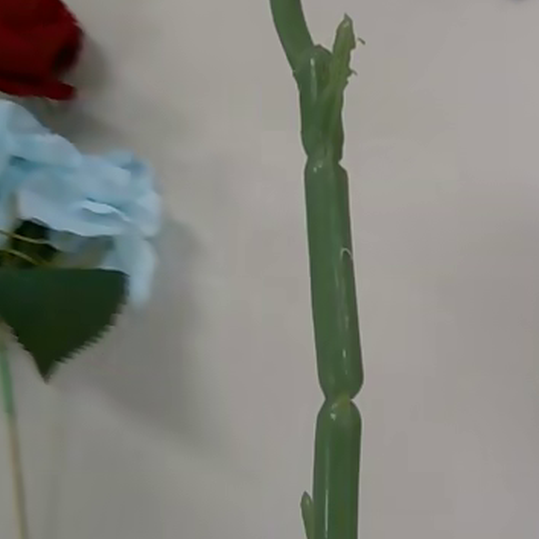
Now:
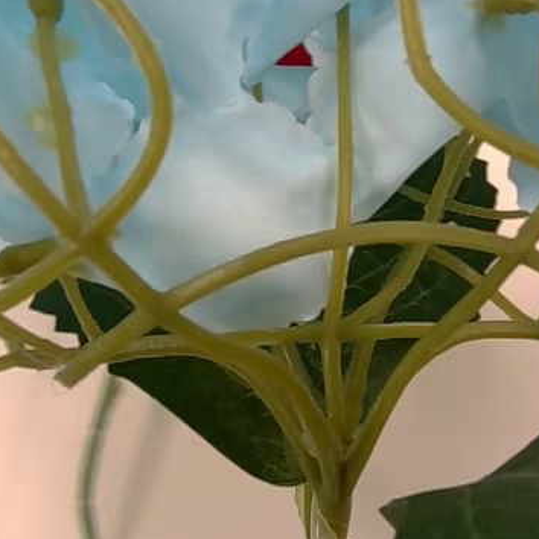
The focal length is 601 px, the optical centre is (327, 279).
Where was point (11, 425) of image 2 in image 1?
out of view
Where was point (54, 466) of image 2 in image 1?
out of view
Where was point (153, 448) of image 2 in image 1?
out of view
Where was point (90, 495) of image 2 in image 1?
out of view
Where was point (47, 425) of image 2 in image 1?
out of view
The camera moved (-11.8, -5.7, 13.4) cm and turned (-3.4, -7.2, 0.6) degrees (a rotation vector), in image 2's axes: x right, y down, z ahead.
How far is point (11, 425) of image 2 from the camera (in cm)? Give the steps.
Match in image 1: out of view, so can't triangulate
Depth ≈ 29.5 cm
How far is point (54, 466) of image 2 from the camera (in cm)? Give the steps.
Match in image 1: out of view, so can't triangulate
Depth ≈ 28.1 cm
